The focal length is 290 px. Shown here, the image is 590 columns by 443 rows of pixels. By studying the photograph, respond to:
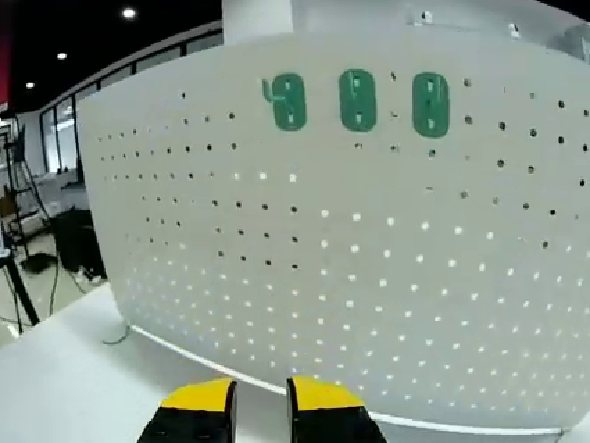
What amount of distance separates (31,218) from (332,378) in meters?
4.869

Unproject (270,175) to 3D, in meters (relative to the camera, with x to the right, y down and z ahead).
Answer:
(-0.020, -0.037, 0.233)

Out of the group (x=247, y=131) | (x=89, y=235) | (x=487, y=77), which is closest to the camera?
(x=487, y=77)

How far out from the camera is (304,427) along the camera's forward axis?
68 millimetres

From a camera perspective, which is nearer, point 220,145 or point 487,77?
point 487,77

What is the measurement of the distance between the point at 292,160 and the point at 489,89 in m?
0.157

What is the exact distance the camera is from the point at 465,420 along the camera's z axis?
22.6cm

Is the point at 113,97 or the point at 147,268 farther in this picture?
the point at 147,268

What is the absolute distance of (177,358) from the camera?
1.177ft

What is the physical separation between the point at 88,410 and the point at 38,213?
486.5cm

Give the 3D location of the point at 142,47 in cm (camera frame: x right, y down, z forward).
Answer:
(-219.3, -269.3, 342.5)

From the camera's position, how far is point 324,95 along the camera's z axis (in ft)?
0.643

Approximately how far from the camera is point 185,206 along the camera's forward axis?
0.277 meters

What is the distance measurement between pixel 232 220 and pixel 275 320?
10.7cm

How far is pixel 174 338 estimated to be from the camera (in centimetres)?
36.6

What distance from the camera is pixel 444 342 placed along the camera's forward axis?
21.5 centimetres

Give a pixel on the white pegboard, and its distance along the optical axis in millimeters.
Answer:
(396, 246), 210 millimeters

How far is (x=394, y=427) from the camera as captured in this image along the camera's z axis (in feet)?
0.837
